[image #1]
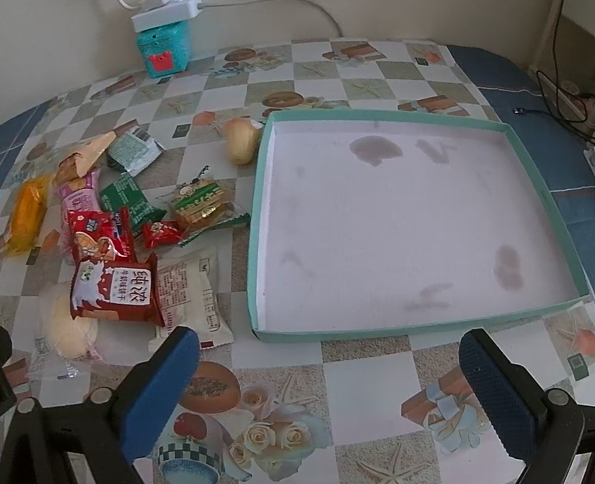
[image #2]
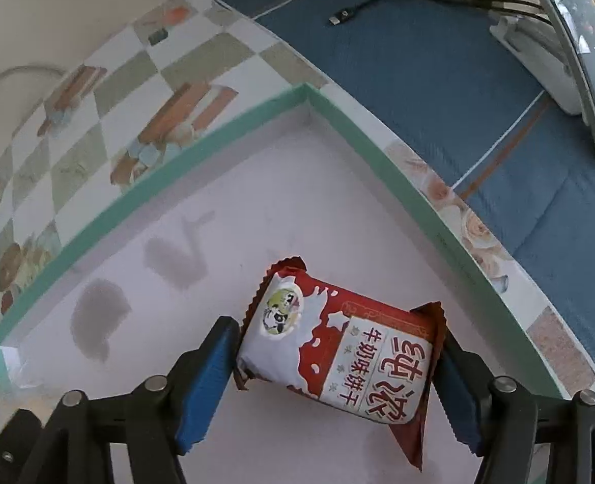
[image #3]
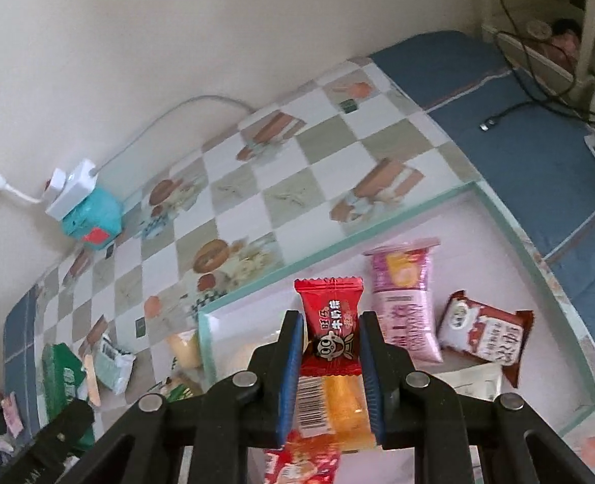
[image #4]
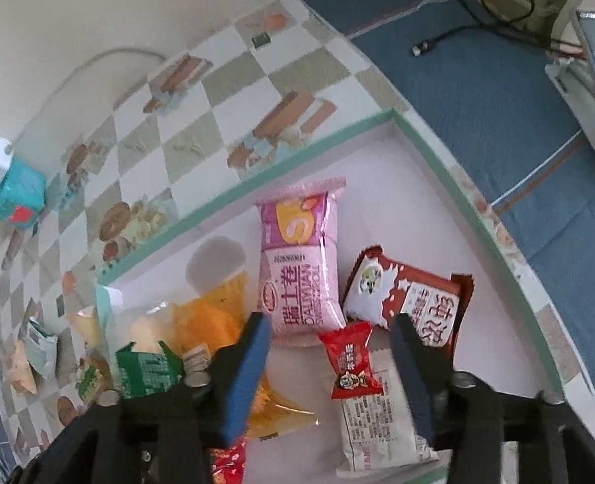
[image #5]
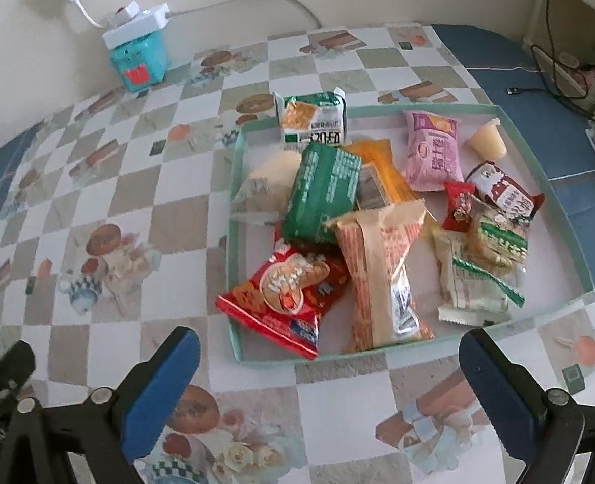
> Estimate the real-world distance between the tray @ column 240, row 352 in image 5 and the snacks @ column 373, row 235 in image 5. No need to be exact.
~127 mm
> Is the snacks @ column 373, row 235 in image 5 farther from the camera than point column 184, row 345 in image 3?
nope
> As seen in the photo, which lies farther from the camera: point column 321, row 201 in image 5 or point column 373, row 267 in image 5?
point column 321, row 201 in image 5
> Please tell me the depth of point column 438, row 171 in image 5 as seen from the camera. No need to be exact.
~240 mm
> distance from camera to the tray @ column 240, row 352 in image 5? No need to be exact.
~218 mm
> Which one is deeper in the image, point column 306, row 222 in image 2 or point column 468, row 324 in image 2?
point column 306, row 222 in image 2
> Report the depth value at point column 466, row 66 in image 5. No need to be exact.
~369 mm
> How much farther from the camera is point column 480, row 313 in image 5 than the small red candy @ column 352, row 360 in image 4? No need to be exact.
41 mm
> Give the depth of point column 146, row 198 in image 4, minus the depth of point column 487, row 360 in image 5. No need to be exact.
212 mm
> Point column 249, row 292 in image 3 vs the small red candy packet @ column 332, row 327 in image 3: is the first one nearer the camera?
nope
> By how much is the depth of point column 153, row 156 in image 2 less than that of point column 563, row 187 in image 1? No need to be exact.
100 mm
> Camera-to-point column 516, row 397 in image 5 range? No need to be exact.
~59 mm
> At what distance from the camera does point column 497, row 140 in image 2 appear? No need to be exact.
~155 mm
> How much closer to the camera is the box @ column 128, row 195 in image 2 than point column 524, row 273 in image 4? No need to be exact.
23 mm
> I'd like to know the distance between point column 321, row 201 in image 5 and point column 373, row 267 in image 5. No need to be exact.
~60 mm
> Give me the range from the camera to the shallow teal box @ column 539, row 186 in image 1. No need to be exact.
~265 mm
